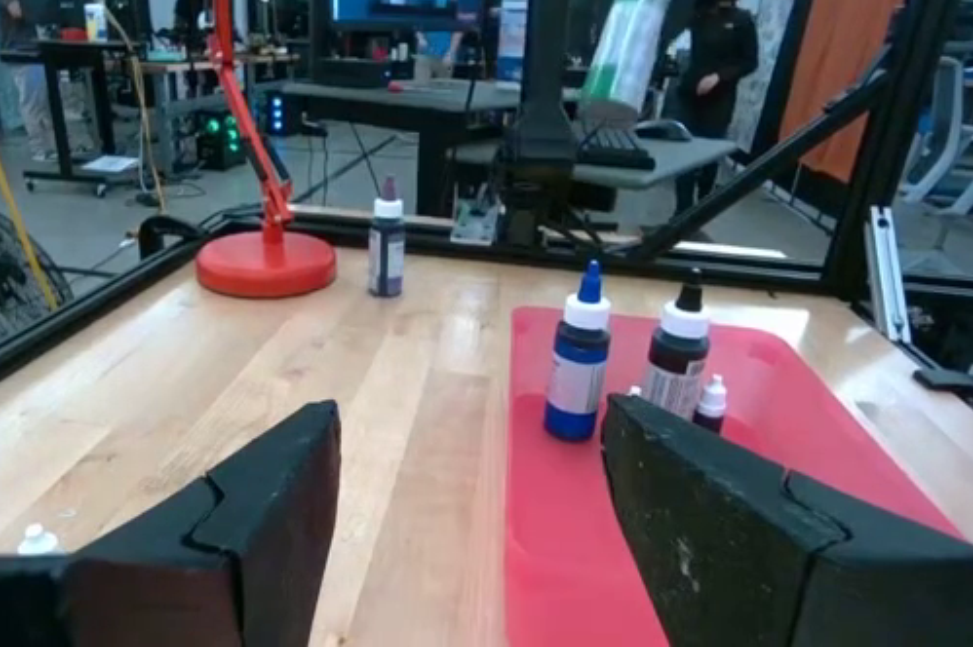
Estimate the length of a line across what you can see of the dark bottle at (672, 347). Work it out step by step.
Physical size ≈ 3.5 cm
Endpoints: (650, 343), (707, 354)
Size in the image = √((707 − 650)² + (354 − 343)²) = 58 px
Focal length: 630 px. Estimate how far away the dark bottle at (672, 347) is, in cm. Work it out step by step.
Distance = focal length × physical size / size in the image = 630 × 3.5 / 58 = 38.0 cm
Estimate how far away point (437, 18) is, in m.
1.310
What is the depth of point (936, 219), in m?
2.958
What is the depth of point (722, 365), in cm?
46.1
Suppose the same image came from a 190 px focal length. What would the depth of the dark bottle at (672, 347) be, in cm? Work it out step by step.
Distance = focal length × physical size / size in the image = 190 × 3.5 / 58 = 11.5 cm
